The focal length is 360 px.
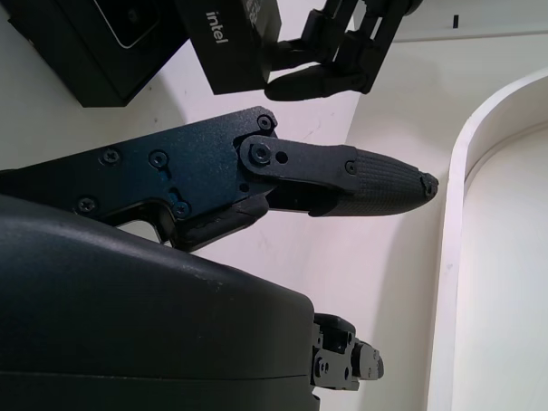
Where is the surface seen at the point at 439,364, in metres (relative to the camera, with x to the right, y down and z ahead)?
(0.301, 0.289, 0.630)

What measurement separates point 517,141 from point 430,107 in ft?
1.089

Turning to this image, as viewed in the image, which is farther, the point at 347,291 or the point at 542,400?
the point at 347,291

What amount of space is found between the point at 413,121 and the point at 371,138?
0.161m

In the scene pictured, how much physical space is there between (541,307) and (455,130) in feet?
2.096

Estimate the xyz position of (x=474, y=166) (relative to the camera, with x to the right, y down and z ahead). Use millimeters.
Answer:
(596, -117, 1034)

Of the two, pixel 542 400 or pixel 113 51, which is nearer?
pixel 113 51

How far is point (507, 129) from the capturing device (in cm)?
102.9

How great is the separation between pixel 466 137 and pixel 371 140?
41.3 cm

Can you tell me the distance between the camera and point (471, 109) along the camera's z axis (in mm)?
1212

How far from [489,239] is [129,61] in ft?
3.172

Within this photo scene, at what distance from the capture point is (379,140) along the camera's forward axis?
50.28 inches

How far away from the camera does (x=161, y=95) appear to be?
0.305 meters

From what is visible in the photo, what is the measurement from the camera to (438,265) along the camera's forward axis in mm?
791

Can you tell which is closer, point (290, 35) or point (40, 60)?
point (40, 60)

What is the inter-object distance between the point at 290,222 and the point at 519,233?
26.12 inches

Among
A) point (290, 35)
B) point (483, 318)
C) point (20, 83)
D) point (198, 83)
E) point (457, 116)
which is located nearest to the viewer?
point (20, 83)

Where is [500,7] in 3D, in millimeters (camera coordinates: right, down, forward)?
(960, -840, 1469)

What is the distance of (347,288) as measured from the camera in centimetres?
102.3

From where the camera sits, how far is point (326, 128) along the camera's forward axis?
74.7 centimetres

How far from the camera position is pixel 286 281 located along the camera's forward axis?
0.644 meters

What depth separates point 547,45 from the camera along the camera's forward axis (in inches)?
49.25

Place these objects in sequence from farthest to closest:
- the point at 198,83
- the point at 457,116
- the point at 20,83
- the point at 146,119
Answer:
the point at 457,116 > the point at 198,83 > the point at 146,119 > the point at 20,83
